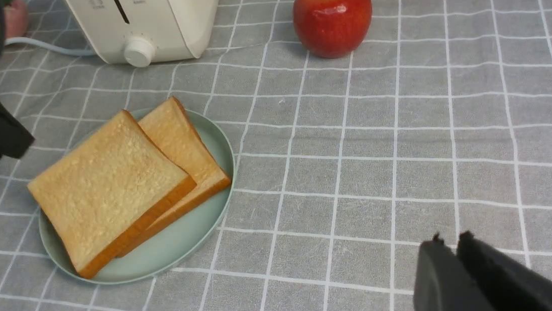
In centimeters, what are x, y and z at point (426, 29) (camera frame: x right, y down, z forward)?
(16.4, -13.6, 50.2)

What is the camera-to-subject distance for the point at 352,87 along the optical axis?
47.4cm

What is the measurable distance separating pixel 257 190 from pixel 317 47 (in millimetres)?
170

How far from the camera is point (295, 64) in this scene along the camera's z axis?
510mm

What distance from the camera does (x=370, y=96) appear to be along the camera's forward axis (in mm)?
463

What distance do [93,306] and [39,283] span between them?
0.062 meters

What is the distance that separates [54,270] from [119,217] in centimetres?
8.6

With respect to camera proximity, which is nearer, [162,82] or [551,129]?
[551,129]

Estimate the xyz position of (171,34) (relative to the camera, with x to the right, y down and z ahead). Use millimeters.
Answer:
(-113, -130, 494)

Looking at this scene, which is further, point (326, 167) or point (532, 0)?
point (532, 0)

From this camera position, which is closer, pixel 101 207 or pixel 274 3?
pixel 101 207

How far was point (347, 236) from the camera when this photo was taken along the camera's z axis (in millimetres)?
377

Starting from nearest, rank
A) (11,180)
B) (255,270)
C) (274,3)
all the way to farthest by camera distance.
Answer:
1. (255,270)
2. (11,180)
3. (274,3)

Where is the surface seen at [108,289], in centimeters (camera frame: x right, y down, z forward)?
(-14.3, 11.5, 38.8)

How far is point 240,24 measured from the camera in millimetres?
569

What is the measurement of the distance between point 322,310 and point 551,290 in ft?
0.908

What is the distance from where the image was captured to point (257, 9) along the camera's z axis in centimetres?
58.1

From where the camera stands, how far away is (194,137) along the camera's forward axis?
428 millimetres

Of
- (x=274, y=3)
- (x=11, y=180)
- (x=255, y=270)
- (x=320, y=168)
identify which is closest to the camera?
(x=255, y=270)

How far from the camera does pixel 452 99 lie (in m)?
0.440

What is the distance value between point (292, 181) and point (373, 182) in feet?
0.238

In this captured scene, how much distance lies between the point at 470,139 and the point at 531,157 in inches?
1.95

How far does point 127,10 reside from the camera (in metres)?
0.470
